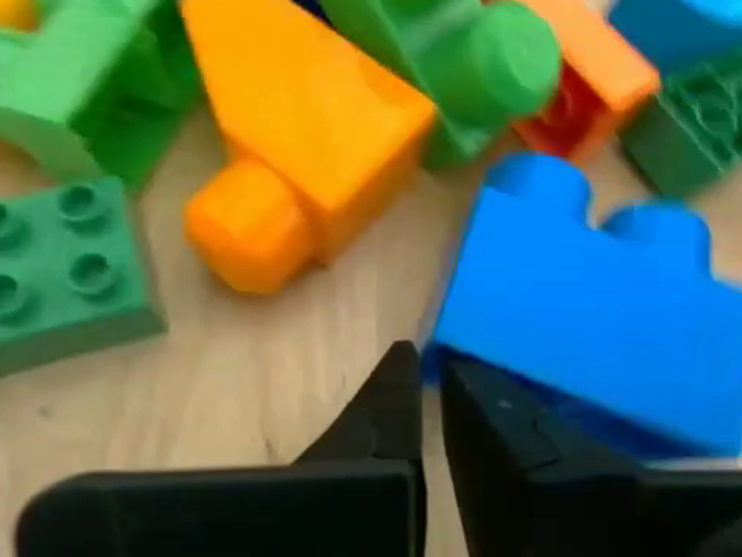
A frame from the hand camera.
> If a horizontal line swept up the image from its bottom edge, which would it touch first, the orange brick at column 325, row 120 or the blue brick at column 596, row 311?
The blue brick.
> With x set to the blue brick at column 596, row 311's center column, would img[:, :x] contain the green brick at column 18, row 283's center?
Yes.
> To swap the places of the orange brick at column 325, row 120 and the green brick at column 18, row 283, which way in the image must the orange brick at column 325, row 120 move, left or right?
Left.
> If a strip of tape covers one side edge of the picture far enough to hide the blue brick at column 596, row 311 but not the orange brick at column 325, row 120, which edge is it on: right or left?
Right.
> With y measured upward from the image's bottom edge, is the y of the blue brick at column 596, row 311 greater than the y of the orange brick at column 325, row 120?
No.
